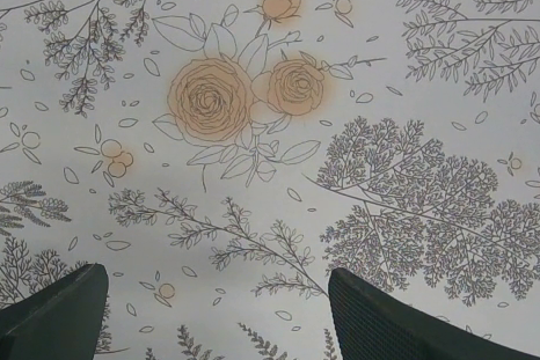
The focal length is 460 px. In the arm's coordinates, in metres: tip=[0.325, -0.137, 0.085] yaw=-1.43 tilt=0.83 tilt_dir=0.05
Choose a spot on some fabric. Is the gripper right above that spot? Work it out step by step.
Fabric: at (225, 120)
Where the gripper would land: (201, 252)
Offset right in the image ≈ 0.011 m
Offset up in the image ≈ 0.062 m
Image right, in the arm's axes = (cos(yaw), sin(yaw)) = (cos(-1.43), sin(-1.43)) = (0.140, -0.990)
Image up, in the arm's axes = (-sin(yaw), cos(yaw)) = (0.990, 0.140)
Move = offset right × image right + offset up × image up = 0.011 × (0.140, -0.990) + 0.062 × (0.990, 0.140) = (0.063, -0.002) m
Target = tip + move = (0.325, -0.137) + (0.063, -0.002) = (0.388, -0.139) m
Distance to move = √(0.063² + (-0.002)²) = 0.063 m
Lined up (within 0.02 m)? 0.063 ≥ 0.02, so no
